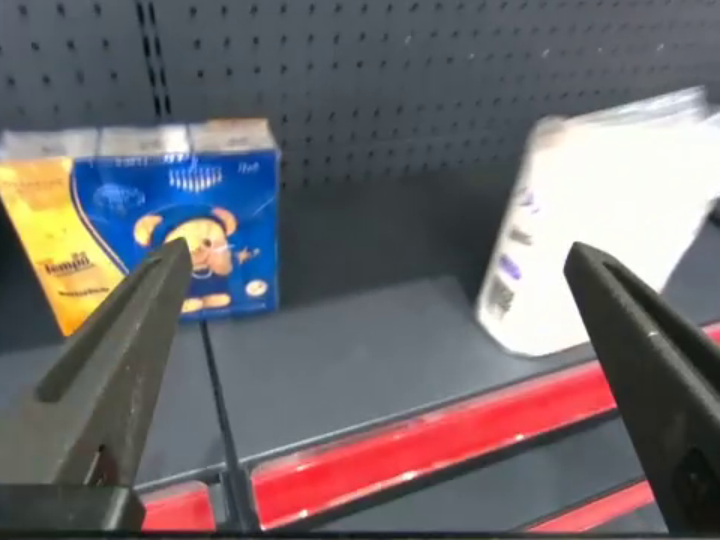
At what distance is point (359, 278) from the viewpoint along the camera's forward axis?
0.449m

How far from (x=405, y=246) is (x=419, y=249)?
0.045 ft

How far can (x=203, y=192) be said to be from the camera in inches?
12.30

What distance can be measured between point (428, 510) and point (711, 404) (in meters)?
0.700

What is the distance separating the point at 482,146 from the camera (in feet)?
2.008

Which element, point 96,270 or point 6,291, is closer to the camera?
point 96,270

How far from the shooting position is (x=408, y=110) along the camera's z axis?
0.539 meters

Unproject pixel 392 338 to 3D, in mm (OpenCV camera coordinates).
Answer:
(26, 55, 394)

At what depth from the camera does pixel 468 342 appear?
1.306 feet

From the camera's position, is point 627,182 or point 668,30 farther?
point 668,30

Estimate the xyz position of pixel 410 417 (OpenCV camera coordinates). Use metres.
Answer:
(0.035, 0.102, 0.335)

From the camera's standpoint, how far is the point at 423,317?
416 millimetres

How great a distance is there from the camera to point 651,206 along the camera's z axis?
332mm

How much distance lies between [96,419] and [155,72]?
410 millimetres

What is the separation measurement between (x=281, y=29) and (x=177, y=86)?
0.105 meters

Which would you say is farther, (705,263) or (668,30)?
(668,30)

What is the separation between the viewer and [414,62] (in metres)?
0.507

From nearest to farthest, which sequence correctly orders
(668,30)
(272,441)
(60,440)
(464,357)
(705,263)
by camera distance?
(60,440) < (272,441) < (464,357) < (705,263) < (668,30)

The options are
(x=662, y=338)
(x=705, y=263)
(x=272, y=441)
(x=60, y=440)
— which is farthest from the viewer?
(x=705, y=263)

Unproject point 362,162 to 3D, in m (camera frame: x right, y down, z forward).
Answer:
(0.003, -0.120, 0.553)

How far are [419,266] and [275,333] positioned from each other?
15.9cm

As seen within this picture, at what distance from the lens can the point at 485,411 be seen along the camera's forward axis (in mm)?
352

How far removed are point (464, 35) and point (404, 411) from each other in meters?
0.390
